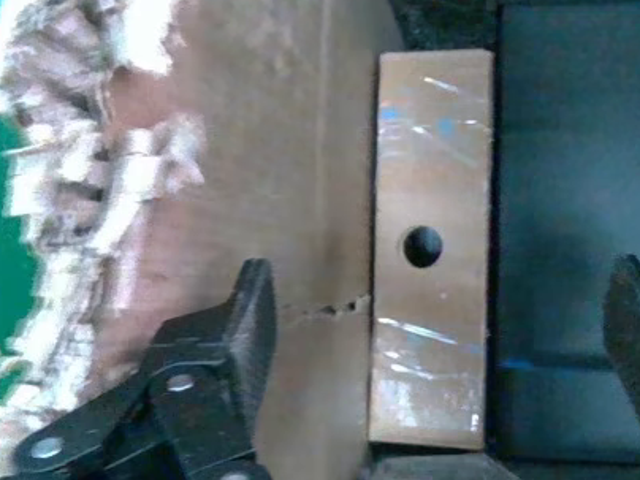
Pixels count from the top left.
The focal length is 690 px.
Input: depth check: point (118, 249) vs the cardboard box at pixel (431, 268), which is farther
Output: cardboard box at pixel (431, 268)
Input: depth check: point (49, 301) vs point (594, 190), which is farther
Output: point (594, 190)
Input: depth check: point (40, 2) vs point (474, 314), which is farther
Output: point (474, 314)
